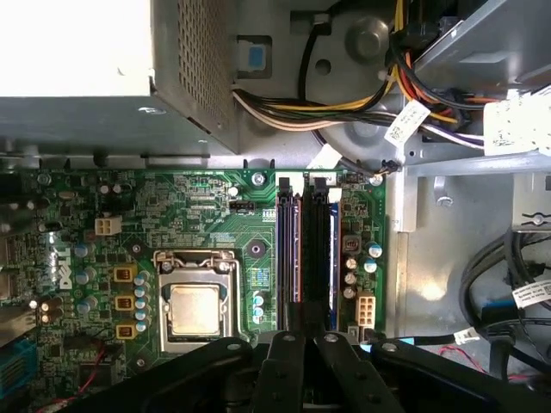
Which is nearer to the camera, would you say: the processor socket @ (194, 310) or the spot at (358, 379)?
the spot at (358, 379)

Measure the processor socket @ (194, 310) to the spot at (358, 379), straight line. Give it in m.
0.145 meters

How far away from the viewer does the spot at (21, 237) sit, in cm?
21.3 centimeters

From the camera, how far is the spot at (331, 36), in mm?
213 millimeters

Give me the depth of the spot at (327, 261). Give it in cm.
19.6 centimeters

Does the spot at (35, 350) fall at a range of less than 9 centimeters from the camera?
no

